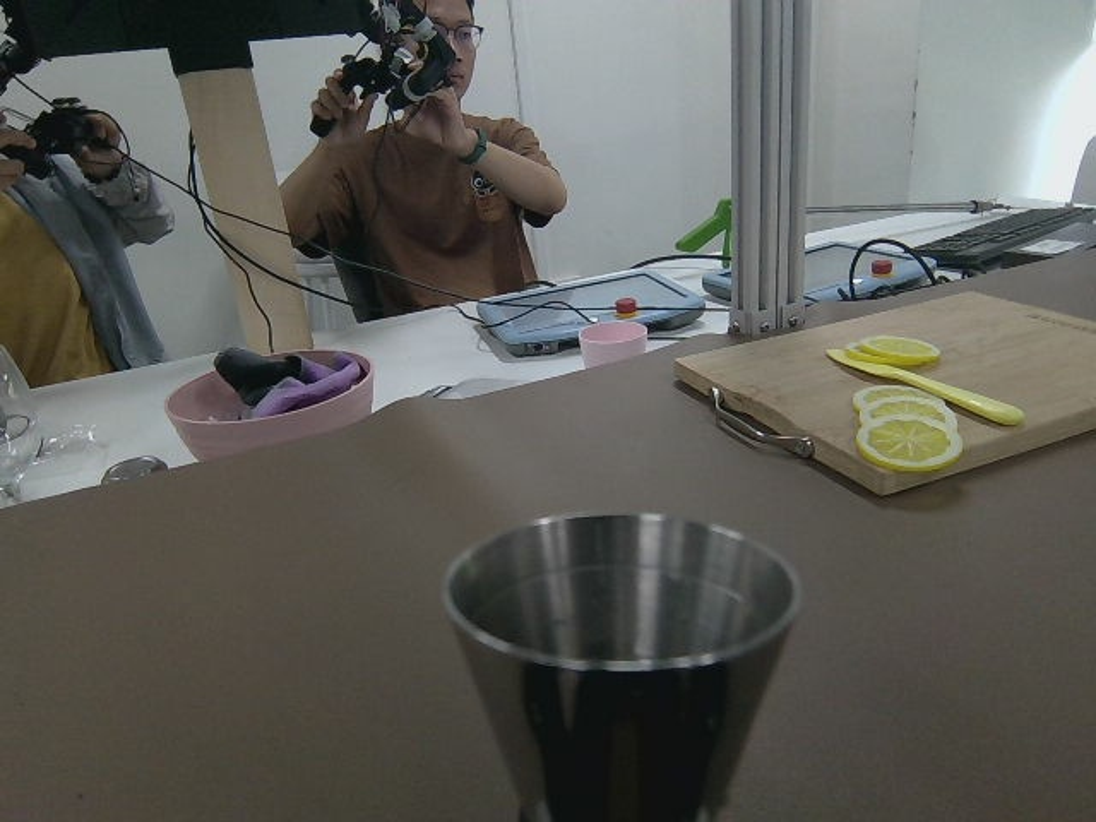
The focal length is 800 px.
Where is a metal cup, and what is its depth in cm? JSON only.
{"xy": [622, 634], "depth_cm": 13.1}
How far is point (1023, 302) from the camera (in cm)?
76.6
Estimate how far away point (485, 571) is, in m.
0.122
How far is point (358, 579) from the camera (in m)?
0.437
